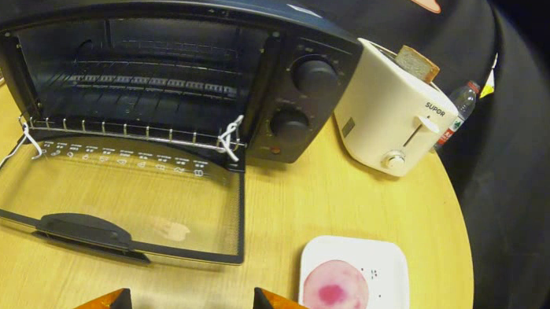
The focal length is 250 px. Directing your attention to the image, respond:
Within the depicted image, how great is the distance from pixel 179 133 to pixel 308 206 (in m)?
0.173

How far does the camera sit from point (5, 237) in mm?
126

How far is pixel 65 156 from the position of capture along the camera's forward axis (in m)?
0.220

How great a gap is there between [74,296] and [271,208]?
8.65 inches

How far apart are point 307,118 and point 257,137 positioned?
0.059 metres

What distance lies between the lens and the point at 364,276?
0.239 meters

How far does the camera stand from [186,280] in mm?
180

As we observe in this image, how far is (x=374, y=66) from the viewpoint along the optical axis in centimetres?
32.6

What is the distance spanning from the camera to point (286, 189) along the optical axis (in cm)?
29.3

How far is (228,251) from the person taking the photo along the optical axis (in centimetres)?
21.4

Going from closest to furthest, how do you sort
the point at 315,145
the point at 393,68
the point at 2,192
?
the point at 2,192
the point at 393,68
the point at 315,145

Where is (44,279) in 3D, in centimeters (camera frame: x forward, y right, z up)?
(12.2, -19.1, -12.1)

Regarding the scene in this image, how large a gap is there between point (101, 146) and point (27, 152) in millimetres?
108

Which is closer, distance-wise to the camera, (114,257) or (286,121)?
(114,257)

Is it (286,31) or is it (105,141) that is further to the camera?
(105,141)

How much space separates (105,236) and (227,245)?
0.111m

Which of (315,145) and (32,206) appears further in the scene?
(315,145)

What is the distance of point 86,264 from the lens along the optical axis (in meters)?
0.154

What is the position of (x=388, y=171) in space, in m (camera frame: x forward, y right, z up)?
(0.366, 0.180, -0.021)

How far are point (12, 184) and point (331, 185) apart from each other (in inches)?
15.58

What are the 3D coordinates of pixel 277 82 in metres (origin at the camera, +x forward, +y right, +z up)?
(0.217, 0.006, 0.073)

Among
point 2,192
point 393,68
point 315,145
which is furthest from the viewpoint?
point 315,145

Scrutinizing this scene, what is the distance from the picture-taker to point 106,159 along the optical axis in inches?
9.38
